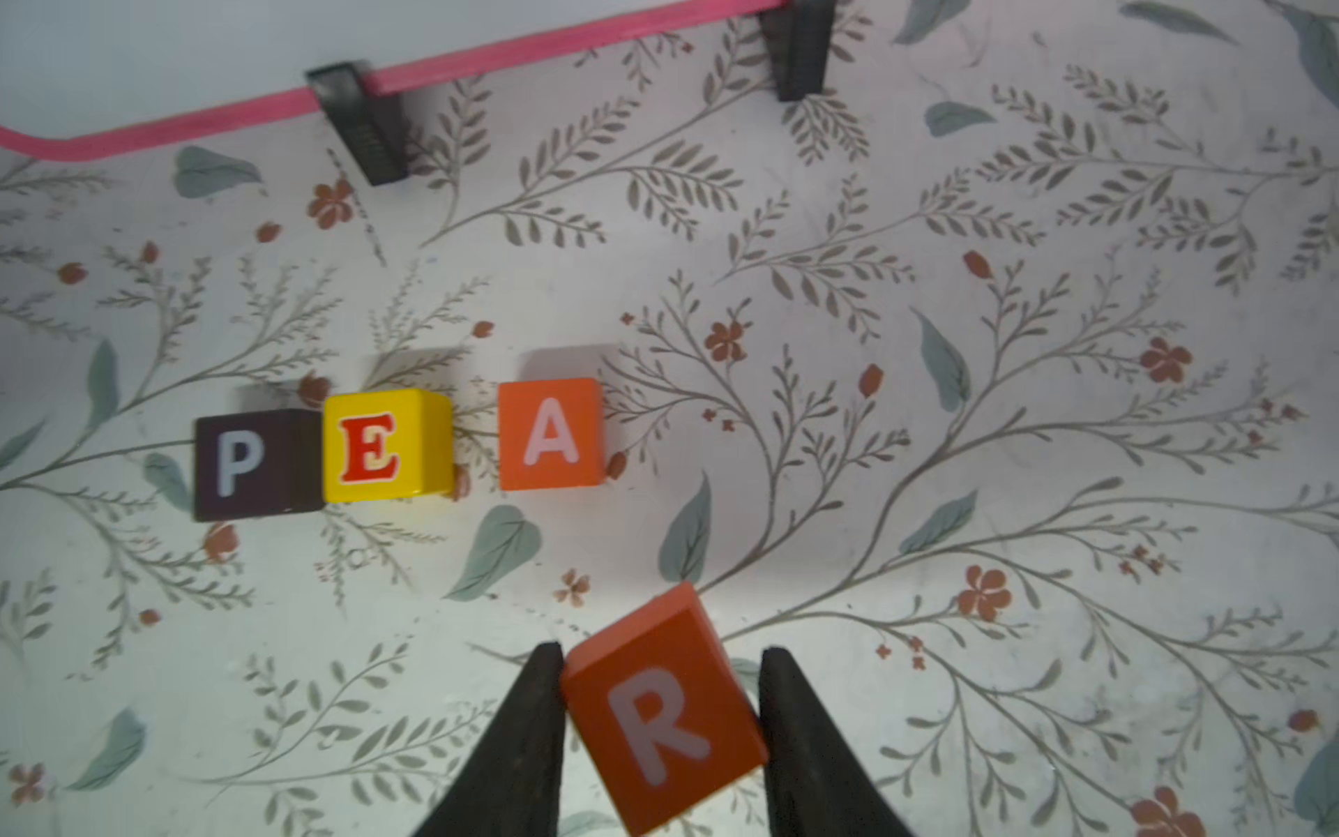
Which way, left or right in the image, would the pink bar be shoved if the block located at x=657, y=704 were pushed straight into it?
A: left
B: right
A: left

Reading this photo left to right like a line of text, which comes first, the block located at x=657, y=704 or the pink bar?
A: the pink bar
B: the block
A: the pink bar

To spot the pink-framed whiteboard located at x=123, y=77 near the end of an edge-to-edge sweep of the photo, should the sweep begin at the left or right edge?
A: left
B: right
B: right

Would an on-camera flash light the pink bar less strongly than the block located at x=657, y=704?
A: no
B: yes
B: yes

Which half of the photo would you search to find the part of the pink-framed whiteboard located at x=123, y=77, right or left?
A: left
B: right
A: left

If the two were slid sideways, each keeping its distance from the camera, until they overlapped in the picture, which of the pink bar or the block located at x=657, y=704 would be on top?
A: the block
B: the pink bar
A: the block

